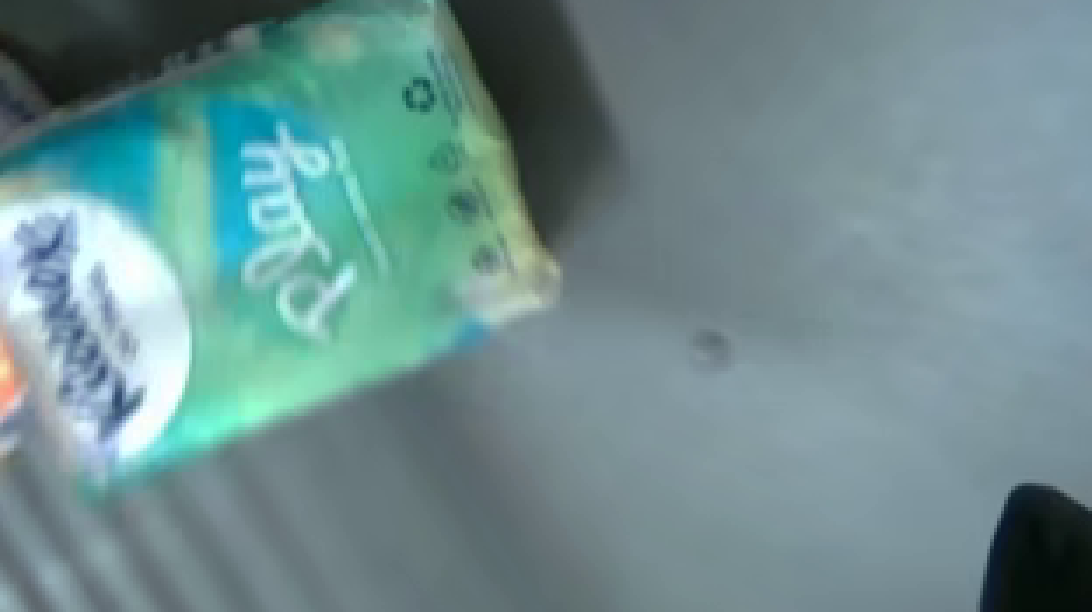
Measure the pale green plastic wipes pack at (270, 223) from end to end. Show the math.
Physical span ≈ 7.2 cm
Endpoints: (9, 337), (497, 126)
Apparent span = √((497 − 9)² + (337 − 126)²) = 532 px
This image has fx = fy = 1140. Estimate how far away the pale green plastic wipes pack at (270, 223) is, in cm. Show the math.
Distance from the camera = focal length × physical span / apparent span = 1140 × 7.2 / 532 = 15.4 cm
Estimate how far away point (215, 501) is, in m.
0.208
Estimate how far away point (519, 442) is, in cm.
19.4
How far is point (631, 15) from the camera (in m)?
0.177
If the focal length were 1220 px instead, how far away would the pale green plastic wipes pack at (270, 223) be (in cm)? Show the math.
Distance from the camera = focal length × physical span / apparent span = 1220 × 7.2 / 532 = 16.5 cm
